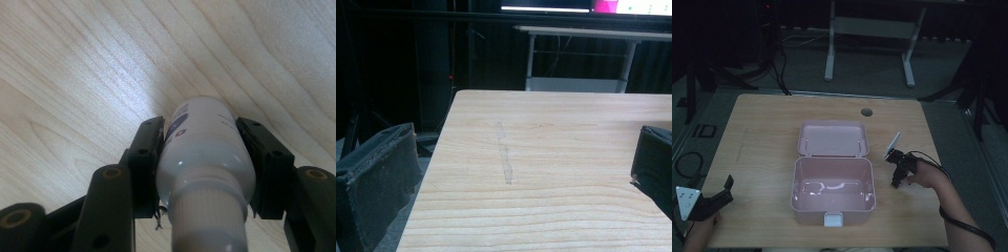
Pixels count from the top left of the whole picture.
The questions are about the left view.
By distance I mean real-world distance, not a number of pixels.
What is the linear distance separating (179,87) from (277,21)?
0.050m

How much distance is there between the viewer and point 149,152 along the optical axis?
0.074m

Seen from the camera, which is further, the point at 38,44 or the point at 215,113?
the point at 38,44

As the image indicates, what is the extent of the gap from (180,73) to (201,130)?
4.4 cm

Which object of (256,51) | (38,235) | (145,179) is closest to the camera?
(38,235)

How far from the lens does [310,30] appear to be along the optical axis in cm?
9.3

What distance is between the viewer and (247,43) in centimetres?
9.8

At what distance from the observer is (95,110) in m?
0.118

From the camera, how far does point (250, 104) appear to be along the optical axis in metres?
0.108

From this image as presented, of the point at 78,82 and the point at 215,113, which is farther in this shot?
the point at 78,82

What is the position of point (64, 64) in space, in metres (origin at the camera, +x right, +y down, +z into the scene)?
(-0.049, -0.029, 0.111)

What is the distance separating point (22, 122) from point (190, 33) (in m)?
0.100

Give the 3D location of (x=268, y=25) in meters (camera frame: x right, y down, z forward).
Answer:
(0.042, -0.042, 0.094)

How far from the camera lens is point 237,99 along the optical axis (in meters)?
0.107

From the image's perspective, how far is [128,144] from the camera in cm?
12.3

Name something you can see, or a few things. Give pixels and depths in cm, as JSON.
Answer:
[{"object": "small white bottle", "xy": [205, 152], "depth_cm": 6.7}]

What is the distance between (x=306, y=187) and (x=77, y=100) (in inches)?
4.15

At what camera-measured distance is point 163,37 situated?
0.101 meters
